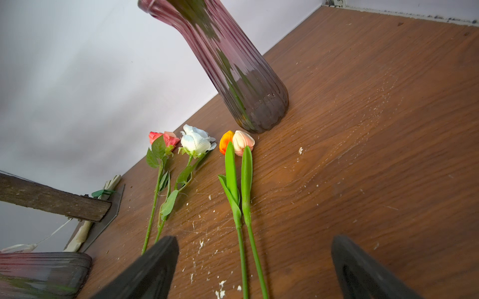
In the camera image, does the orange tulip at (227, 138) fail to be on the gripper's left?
no

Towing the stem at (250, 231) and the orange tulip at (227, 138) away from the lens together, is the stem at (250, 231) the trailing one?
yes

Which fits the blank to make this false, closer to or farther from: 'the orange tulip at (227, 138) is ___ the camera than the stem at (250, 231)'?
closer to

